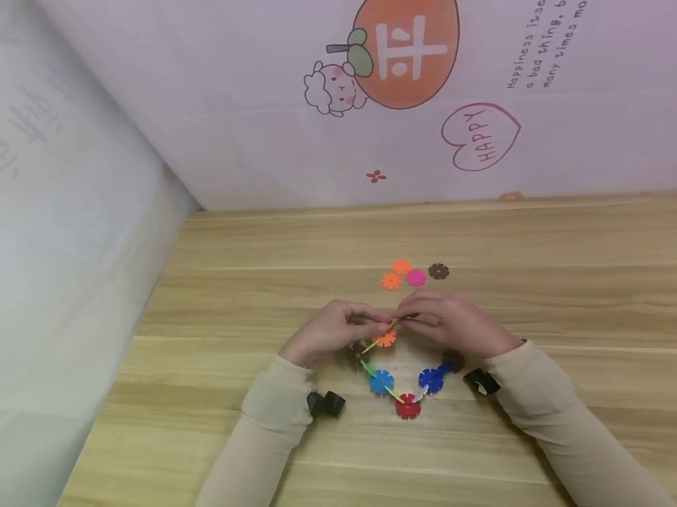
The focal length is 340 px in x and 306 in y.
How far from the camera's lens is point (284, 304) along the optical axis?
55.2cm

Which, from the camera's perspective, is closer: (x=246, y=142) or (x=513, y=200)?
(x=246, y=142)

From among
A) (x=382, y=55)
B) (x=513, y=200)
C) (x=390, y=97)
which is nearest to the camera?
(x=382, y=55)

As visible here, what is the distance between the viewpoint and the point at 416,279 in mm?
551

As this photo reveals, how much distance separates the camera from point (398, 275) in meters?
0.558

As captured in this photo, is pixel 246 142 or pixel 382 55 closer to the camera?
pixel 382 55

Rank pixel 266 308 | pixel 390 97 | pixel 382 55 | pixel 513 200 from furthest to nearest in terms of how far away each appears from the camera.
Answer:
pixel 513 200
pixel 266 308
pixel 390 97
pixel 382 55

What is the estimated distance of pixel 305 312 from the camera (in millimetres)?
545

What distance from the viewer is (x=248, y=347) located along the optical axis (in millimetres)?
520

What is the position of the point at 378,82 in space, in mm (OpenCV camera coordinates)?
(52, -248, 437)

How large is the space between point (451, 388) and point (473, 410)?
0.037 m

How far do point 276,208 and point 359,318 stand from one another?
1.087 feet

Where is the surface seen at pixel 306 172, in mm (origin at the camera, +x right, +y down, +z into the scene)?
(-57, -160, 593)

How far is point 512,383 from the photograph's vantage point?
1.173ft

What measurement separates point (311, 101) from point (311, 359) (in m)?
0.389

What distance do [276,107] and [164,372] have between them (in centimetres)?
47.4

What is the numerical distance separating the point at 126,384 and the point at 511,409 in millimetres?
529

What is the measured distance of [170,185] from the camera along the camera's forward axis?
646mm

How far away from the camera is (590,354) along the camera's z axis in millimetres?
448

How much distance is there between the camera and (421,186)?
2.003ft

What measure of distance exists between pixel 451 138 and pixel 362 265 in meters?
0.263

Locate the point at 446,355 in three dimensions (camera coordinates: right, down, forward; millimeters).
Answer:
(148, 156, 460)
